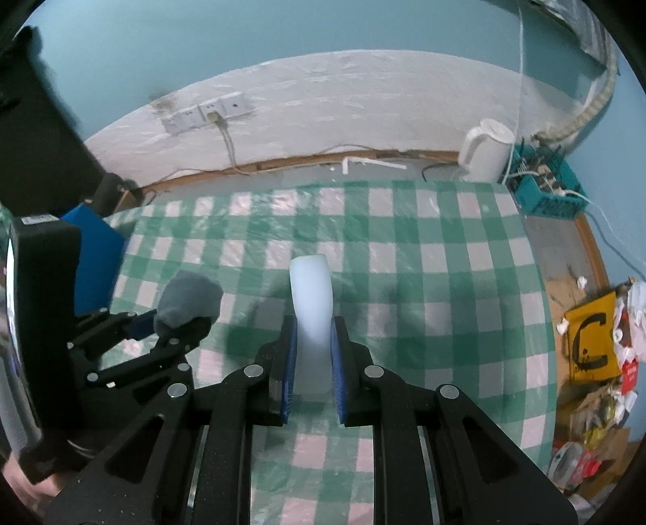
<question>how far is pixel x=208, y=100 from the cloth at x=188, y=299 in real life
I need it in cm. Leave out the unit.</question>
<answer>76.3</answer>
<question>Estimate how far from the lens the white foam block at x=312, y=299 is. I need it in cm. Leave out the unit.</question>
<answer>12.4</answer>
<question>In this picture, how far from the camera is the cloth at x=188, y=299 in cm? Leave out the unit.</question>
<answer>15.9</answer>
